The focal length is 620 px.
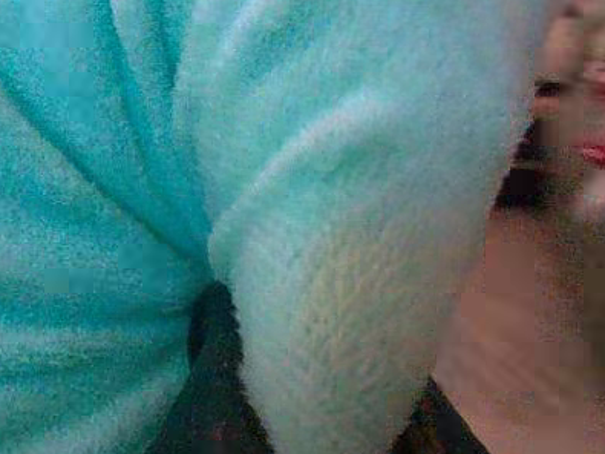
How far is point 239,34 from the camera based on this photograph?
68mm

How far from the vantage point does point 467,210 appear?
62mm

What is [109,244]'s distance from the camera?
8.9 centimetres

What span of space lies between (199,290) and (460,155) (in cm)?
4.8

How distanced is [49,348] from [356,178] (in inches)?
2.09

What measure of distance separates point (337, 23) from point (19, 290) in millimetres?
56

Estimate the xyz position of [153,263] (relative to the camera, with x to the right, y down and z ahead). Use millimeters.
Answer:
(-22, 5, 91)

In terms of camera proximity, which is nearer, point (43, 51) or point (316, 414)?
point (316, 414)

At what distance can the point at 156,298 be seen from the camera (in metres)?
0.09

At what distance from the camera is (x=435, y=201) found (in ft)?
0.20

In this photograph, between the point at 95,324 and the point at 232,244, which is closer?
the point at 232,244

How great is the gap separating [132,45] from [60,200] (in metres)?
0.02

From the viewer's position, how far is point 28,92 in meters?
0.09

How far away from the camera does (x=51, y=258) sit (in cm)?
8.5

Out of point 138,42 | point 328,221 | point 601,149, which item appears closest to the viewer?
point 328,221

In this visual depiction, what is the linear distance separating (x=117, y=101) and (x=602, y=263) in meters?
1.03

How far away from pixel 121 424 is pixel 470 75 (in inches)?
2.53

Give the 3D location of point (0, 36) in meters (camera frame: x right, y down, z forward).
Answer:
(-0.042, -0.027, 0.084)

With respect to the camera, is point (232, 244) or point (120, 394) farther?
point (120, 394)

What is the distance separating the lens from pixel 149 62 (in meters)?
0.08

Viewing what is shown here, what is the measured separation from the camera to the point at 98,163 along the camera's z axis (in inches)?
3.44

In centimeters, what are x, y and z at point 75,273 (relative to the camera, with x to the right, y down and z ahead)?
(-3.3, 0.7, 8.6)

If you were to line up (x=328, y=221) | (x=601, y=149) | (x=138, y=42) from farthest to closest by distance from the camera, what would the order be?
1. (x=601, y=149)
2. (x=138, y=42)
3. (x=328, y=221)
